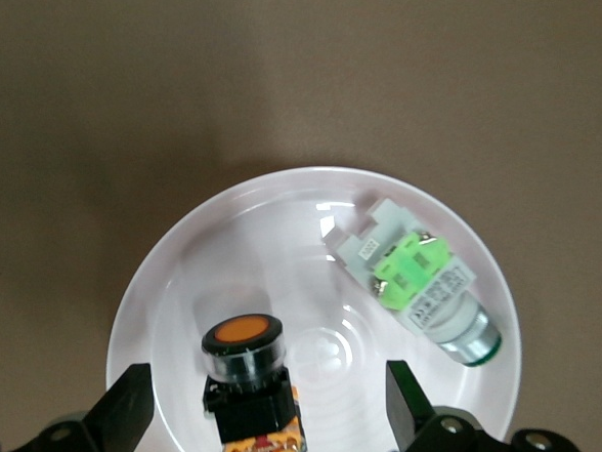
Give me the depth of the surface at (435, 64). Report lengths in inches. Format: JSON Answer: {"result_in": 7.2}
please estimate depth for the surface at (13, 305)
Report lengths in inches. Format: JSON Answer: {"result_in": 6.7}
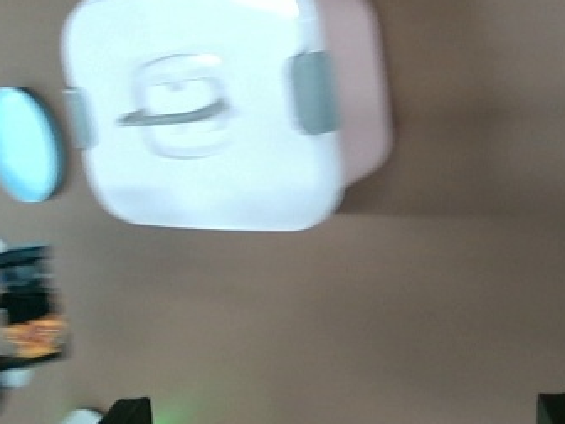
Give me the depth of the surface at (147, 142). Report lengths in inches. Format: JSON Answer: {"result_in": 26.6}
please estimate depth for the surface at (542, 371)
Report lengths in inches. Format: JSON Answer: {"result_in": 24.7}
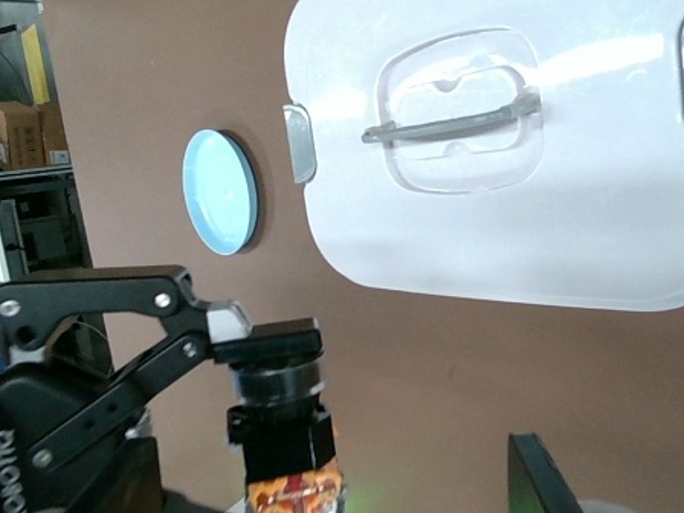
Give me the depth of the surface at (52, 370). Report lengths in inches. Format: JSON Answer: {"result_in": 8.6}
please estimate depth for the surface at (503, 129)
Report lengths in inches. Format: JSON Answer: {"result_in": 13.5}
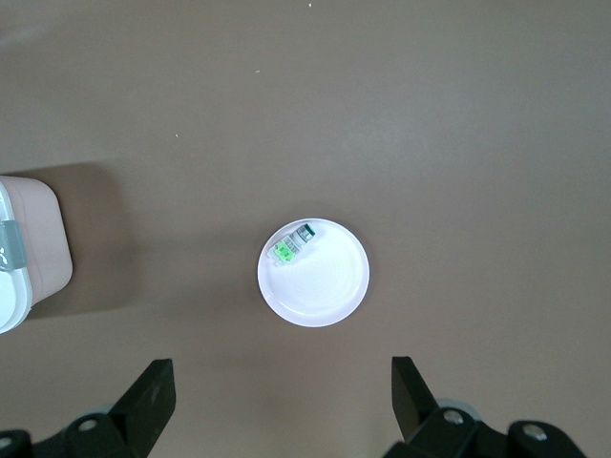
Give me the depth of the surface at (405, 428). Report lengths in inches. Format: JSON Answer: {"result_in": 5.1}
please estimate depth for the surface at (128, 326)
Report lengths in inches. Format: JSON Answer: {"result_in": 25.6}
